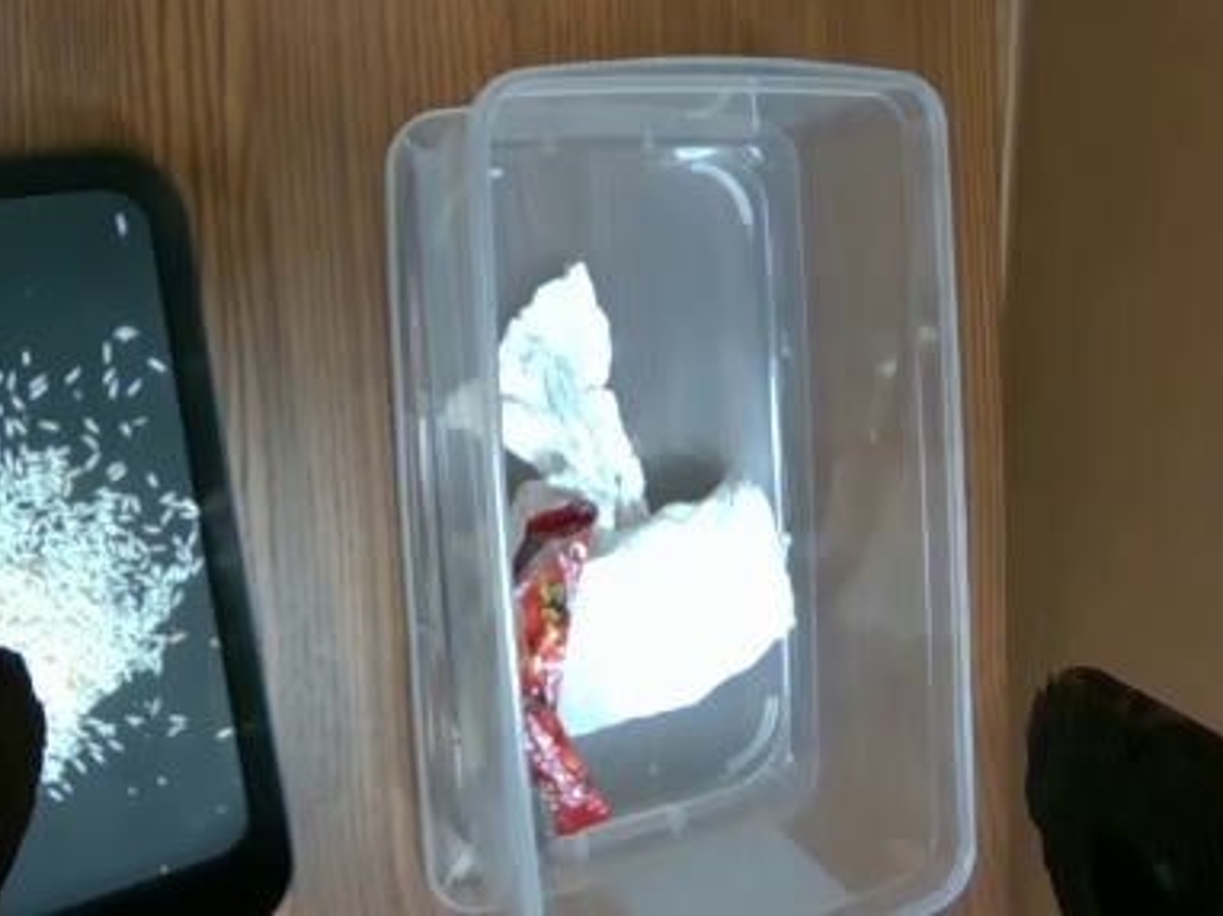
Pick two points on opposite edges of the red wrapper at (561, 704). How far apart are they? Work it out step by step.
Real size ≈ 12.7 cm
Edges: (553, 511), (567, 834)
Apparent size = √((567 - 553)² + (834 - 511)²) = 323 px
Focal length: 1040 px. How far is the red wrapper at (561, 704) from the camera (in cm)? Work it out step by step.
Depth = focal length × real size / apparent size = 1040 × 12.7 / 323 = 40.9 cm
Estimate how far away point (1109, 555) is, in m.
0.51
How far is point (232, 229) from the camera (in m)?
0.38
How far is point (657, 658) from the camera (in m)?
0.42
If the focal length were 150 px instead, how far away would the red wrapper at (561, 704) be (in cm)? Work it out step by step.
Depth = focal length × real size / apparent size = 150 × 12.7 / 323 = 5.9 cm
